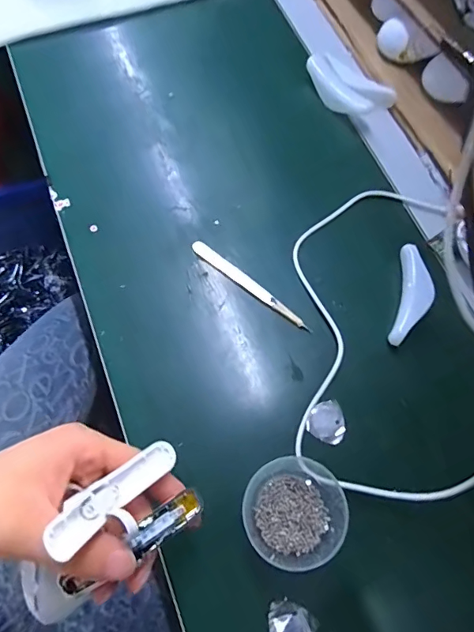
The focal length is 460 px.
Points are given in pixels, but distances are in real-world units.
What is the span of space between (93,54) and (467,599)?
622mm

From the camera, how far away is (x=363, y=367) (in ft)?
1.201

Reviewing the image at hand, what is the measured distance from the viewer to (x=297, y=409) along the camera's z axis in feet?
1.153

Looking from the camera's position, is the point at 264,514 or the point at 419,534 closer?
the point at 264,514

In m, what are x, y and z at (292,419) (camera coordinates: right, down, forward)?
(0.042, 0.079, 0.346)

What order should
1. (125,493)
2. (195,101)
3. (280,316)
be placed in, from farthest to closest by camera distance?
(195,101) > (280,316) > (125,493)

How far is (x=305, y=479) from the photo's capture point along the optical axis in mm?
320

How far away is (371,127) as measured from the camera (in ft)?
1.440

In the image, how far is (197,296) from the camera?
391 millimetres

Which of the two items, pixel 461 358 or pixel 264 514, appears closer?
pixel 264 514

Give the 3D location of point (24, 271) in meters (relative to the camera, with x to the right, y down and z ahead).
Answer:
(-0.486, -0.102, 1.045)

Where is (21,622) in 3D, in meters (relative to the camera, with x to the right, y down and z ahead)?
(-0.176, 0.251, 0.373)

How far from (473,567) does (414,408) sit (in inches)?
5.78

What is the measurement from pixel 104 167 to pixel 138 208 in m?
0.057

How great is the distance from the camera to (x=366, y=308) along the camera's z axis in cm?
38.7

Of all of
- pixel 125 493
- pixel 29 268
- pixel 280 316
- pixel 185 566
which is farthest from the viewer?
pixel 29 268

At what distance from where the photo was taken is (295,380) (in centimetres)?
36.3

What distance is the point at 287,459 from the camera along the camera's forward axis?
1.078 feet

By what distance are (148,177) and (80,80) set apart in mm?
145

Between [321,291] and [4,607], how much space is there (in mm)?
372

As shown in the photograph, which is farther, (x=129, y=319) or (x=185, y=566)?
(x=129, y=319)

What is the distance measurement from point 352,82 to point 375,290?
216 mm

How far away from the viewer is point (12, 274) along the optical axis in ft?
3.259
